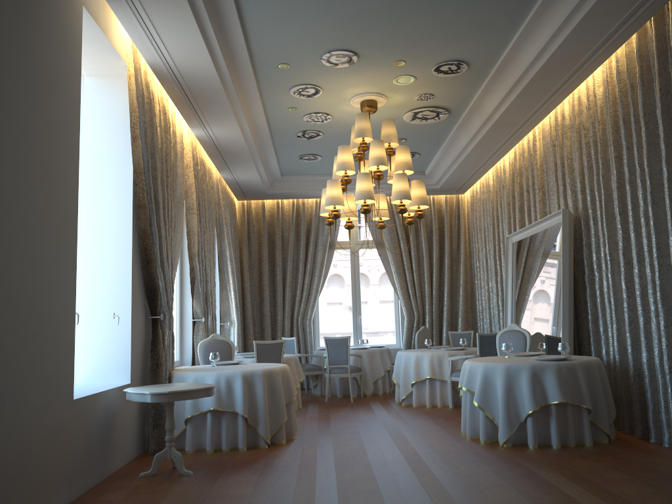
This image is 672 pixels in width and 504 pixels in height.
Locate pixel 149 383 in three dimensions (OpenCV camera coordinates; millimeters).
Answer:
(-2099, 1479, 6541)

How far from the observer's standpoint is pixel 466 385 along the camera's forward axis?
21.1 ft

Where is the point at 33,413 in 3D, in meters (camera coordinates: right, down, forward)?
(-2.03, 1.08, 3.92)

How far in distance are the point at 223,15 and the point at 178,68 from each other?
0.94m

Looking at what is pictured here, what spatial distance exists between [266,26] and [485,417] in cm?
465

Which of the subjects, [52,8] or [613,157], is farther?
[613,157]

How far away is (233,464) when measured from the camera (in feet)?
18.1

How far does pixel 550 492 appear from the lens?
428 centimetres

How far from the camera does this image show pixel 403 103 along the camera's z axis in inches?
319

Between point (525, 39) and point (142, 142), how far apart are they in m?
4.27

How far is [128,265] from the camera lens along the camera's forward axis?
606 cm

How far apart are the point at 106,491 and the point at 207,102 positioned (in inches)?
178

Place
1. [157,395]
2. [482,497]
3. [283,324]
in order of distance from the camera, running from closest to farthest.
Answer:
[482,497] < [157,395] < [283,324]

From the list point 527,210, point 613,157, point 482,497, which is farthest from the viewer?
point 527,210

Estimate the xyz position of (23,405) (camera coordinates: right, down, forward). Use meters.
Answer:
(-2.03, 1.00, 3.79)

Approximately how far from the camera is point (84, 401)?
4.75 metres

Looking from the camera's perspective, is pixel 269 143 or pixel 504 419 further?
pixel 269 143

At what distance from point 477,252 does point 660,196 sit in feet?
21.1

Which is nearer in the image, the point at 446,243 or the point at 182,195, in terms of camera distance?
the point at 182,195

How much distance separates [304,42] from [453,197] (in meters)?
7.39

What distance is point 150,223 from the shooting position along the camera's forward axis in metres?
6.30

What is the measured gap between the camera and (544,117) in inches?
319

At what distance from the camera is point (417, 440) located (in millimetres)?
6362
